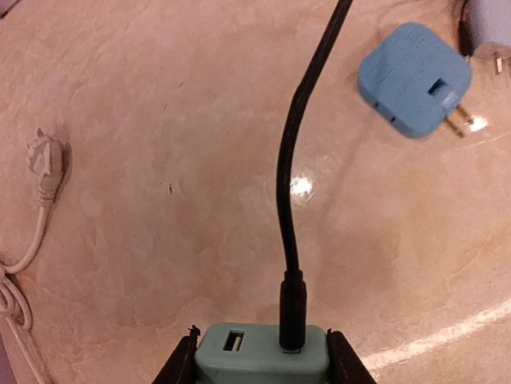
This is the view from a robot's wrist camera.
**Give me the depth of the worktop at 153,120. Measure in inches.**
7.9 inches

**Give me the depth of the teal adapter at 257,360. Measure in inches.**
3.0 inches

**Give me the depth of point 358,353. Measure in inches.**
6.0 inches

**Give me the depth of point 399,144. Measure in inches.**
6.3 inches

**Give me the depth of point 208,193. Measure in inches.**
7.2 inches

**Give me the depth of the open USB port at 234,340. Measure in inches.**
3.3 inches

